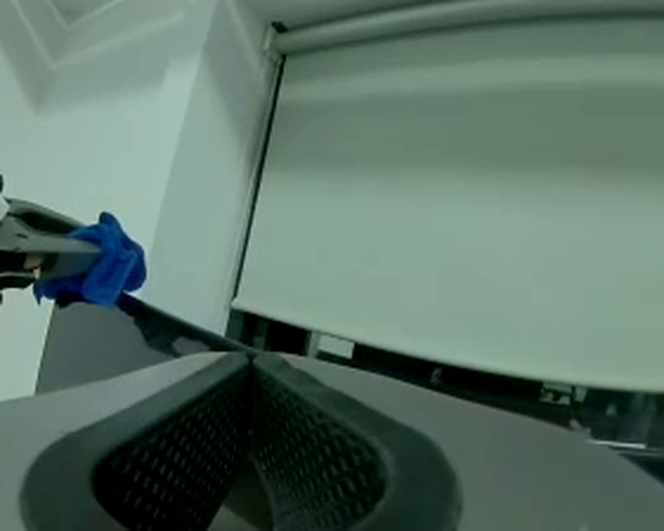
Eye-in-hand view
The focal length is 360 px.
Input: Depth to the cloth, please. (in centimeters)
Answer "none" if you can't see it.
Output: approx. 29.8 centimetres
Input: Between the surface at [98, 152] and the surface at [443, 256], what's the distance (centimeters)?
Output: approx. 77.2 centimetres
